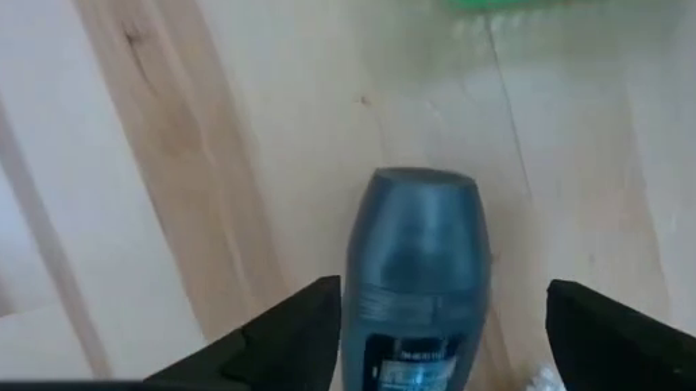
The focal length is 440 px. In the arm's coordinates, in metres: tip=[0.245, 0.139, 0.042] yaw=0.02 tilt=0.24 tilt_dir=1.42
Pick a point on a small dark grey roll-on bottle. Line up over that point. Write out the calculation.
Small dark grey roll-on bottle: at (416, 297)
Spot straight below the gripper: (436, 274)
Error right in the picture ≈ -0.006 m
Error up in the picture ≈ -0.006 m
Picture right, in the arm's axes = (cos(yaw), sin(yaw)) = (cos(0.02), sin(0.02)) = (1.000, 0.020)
Picture up, in the arm's axes = (-sin(yaw), cos(yaw)) = (-0.020, 1.000)
Move = error right × picture right + error up × picture up = -0.006 × (1.000, 0.020) + (-0.006) × (-0.020, 1.000) = (-0.006, -0.006) m
Target = tip + move = (0.245, 0.139) + (-0.006, -0.006) = (0.239, 0.133) m
Distance to move = √((-0.006)² + (-0.006)²) = 0.008 m
Already lined up (within 0.02 m)? 0.008 < 0.02, so yes
